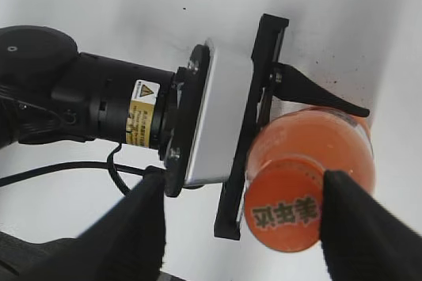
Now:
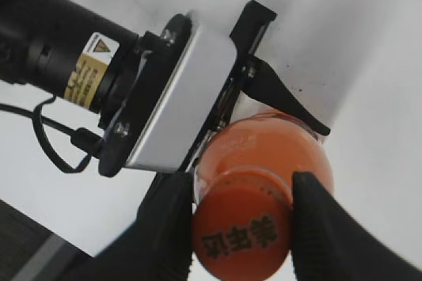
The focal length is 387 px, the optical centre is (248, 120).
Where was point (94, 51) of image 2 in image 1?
[141, 95]
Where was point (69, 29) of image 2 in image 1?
[116, 83]
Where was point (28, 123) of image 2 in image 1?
[105, 173]
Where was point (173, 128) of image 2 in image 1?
[216, 142]
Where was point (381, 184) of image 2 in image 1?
out of view
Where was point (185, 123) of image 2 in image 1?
[224, 135]
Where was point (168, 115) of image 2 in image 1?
[208, 132]
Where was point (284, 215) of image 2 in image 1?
moved
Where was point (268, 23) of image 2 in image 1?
[283, 29]
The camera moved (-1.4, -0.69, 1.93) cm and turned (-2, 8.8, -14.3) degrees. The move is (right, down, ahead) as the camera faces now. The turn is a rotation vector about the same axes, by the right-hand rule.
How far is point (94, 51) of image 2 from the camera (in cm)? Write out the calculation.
Same point in image 1: (141, 95)
Lens distortion: small
With the camera's turn undone = (141, 95) rotated by (2, -8.8, 14.3) degrees = (86, 45)
Parallax in x = 86 - 94 = -8 px, too small to triangulate
Depth by eye ≈ 21.5 cm
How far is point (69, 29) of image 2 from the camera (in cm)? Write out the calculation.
Same point in image 1: (116, 83)
Lens distortion: small
With the camera's turn undone = (116, 83) rotated by (2, -8.8, 14.3) degrees = (61, 25)
Parallax in x = 61 - 69 = -8 px, too small to triangulate
Depth by eye ≈ 21.3 cm
